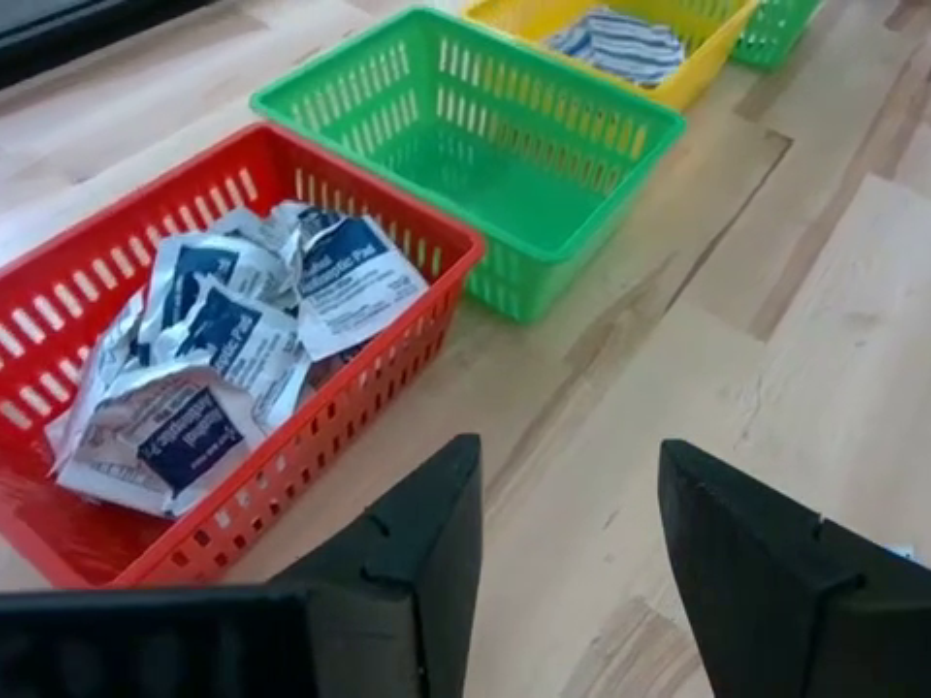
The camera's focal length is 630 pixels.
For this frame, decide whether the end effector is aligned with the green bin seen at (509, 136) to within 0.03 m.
No.
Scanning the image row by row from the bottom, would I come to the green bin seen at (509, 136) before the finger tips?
No.
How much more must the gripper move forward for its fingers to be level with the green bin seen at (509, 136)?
9.6 in.
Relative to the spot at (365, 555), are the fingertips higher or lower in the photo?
Higher.
